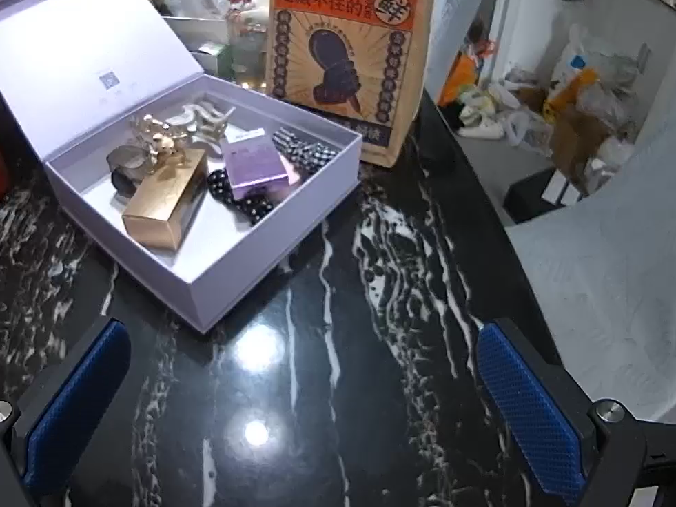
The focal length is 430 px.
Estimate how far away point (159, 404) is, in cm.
25.3
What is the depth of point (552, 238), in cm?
72.2
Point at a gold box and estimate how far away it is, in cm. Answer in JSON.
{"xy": [158, 213], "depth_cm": 33.2}
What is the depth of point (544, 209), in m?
1.300
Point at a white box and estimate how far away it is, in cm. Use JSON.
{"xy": [77, 52], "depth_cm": 40.5}
